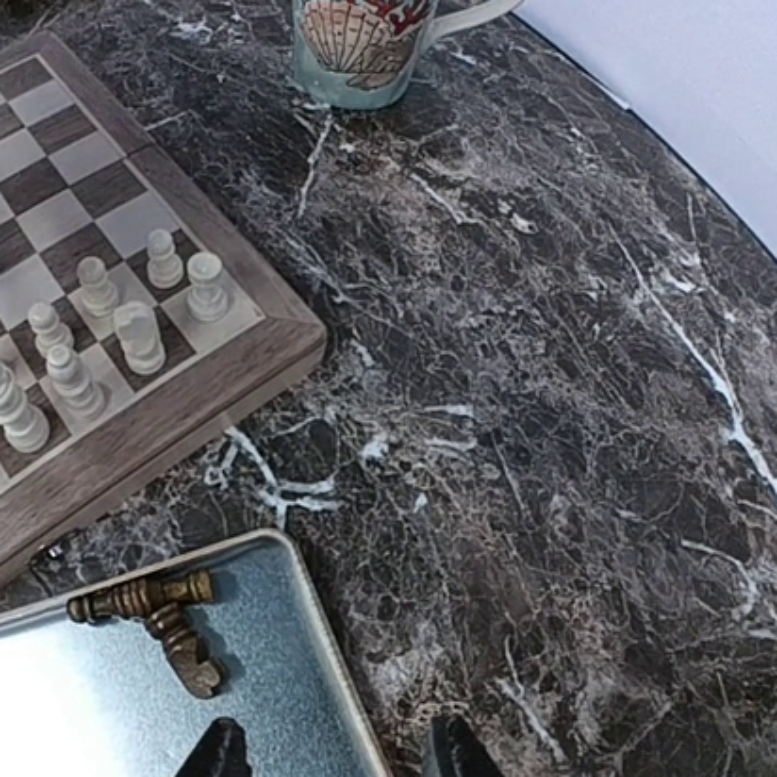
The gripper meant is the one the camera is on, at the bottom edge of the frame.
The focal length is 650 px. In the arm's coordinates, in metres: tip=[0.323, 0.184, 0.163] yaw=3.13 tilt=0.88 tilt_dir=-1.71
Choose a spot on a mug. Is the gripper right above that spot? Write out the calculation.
Mug: at (366, 21)
Where the gripper would land: (280, 714)
Gap right in the image ≈ 0.028 m
Gap up in the image ≈ 0.324 m
Image right, in the arm's axes = (cos(yaw), sin(yaw)) = (cos(3.13), sin(3.13)) = (-1.000, 0.012)
Image up, in the arm's axes = (-sin(yaw), cos(yaw)) = (-0.012, -1.000)
Move = gap right × image right + gap up × image up = 0.028 × (-1.000, 0.012) + 0.324 × (-0.012, -1.000) = (-0.032, -0.324) m
Target = tip + move = (0.323, 0.184) + (-0.032, -0.324) = (0.291, -0.140) m
Length of the move = √((-0.032)² + (-0.324)²) = 0.326 m
Lined up (within 0.02 m)? 0.326 ≥ 0.02, so no
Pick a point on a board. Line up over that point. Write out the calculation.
Board: at (65, 180)
Where the gripper would land: (280, 714)
Gap right in the image ≈ -0.119 m
Gap up in the image ≈ 0.236 m
Image right, in the arm's axes = (cos(yaw), sin(yaw)) = (cos(3.13), sin(3.13)) = (-1.000, 0.012)
Image up, in the arm's axes = (-sin(yaw), cos(yaw)) = (-0.012, -1.000)
Move = gap right × image right + gap up × image up = -0.119 × (-1.000, 0.012) + 0.236 × (-0.012, -1.000) = (0.116, -0.237) m
Target = tip + move = (0.323, 0.184) + (0.116, -0.237) = (0.439, -0.053) m
Length of the move = √(0.116² + (-0.237)²) = 0.264 m
Lined up before moving (within 0.02 m)? 0.264 ≥ 0.02, so no
